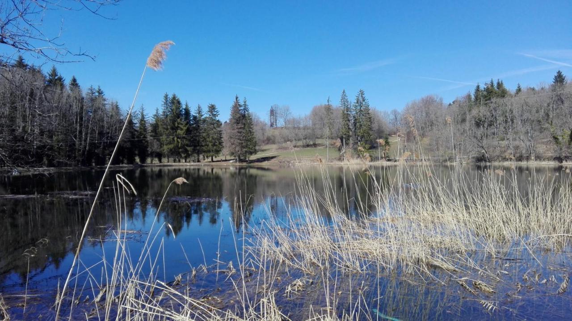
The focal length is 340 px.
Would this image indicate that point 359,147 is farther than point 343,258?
Yes

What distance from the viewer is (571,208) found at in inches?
286

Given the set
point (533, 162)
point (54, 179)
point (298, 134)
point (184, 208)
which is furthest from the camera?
point (298, 134)

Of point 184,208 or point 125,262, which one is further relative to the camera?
point 184,208

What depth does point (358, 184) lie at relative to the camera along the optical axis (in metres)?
20.8

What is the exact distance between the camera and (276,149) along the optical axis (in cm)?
5766

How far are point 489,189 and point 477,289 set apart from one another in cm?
427

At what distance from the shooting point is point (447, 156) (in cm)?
792

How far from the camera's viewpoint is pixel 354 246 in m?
6.39

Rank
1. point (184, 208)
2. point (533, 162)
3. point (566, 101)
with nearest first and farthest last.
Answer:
point (533, 162), point (184, 208), point (566, 101)

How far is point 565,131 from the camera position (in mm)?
30375

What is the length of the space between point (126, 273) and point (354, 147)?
43029 mm

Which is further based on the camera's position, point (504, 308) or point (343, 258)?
point (343, 258)

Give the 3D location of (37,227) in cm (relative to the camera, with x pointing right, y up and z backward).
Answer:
(-697, -189, -947)

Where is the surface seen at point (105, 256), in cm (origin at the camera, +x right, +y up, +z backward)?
(-387, -206, -722)

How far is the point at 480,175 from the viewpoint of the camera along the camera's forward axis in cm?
2003

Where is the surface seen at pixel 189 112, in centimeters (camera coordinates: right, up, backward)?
(-1459, 728, -5088)

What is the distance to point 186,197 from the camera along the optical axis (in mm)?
16484

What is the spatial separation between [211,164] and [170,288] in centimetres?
4463

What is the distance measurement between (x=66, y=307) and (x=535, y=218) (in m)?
8.72

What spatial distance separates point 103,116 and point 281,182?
31616 millimetres

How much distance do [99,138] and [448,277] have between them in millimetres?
44619

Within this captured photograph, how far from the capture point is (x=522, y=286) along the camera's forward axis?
4.74 m
